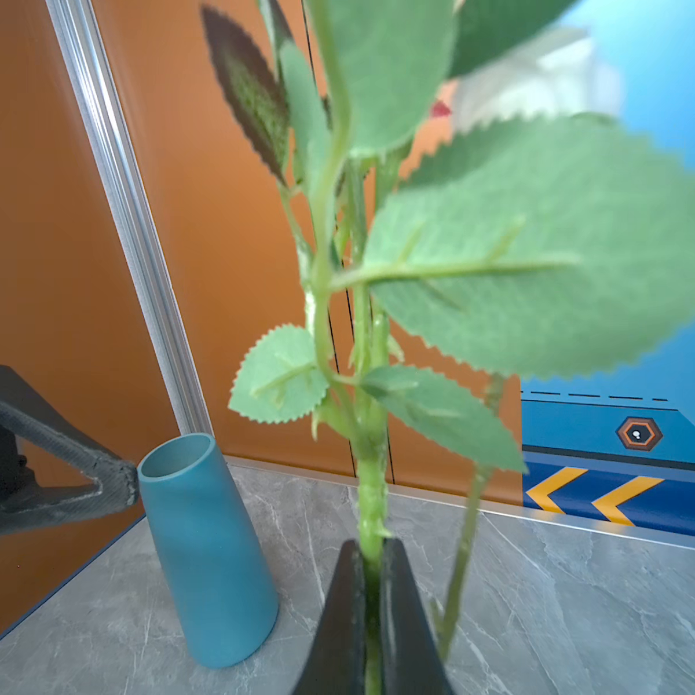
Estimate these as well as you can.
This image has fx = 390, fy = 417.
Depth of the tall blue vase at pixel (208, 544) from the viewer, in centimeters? Approximately 36.6 cm.
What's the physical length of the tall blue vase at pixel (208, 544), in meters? Maybe 0.222 m.
